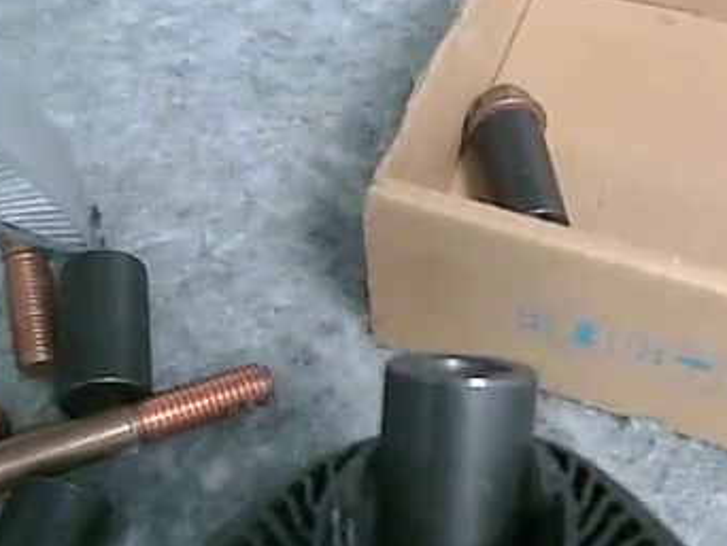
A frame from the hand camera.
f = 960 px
So how far away from us is the spot at pixel [175, 351] in this picture (cm)?
Answer:
21.3 centimeters
How far does the camera sit from the spot at pixel [266, 60] (cm)?
Answer:
26.8 centimeters
What is the direct line distance between the spot at pixel [266, 60] and the spot at pixel [481, 489] (cm)?
Answer:
18.1 centimeters
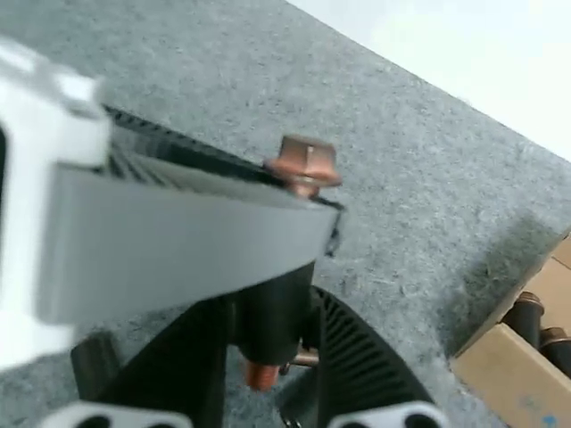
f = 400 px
So how far away from us is the spot at pixel [483, 55] in this picture (cm)?
Answer:
39.4 centimeters
How far does the camera sit from the spot at pixel [487, 366] (cm)?
Answer:
20.3 centimeters
What is the direct line distance between the spot at pixel [292, 93] and the spot at pixel [487, 366] (cm)?
Answer:
31.4 centimeters
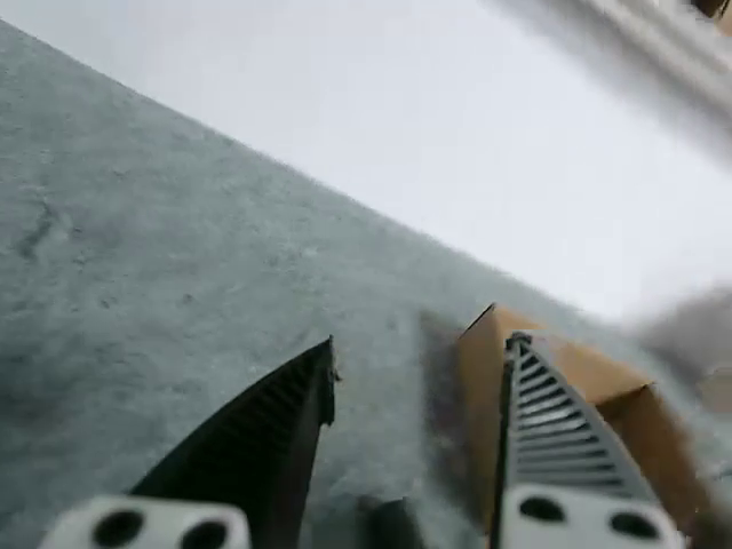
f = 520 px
So how far away from us is the spot at pixel [596, 339] in this picture (cm)?
Answer:
52.3 centimeters
How far does the camera sit from the spot at pixel [308, 519] (cm)?
Answer:
21.4 centimeters
What is the direct line distance between the spot at pixel [418, 275] and the spot at pixel [569, 398] (cm)?
Answer:
32.5 centimeters
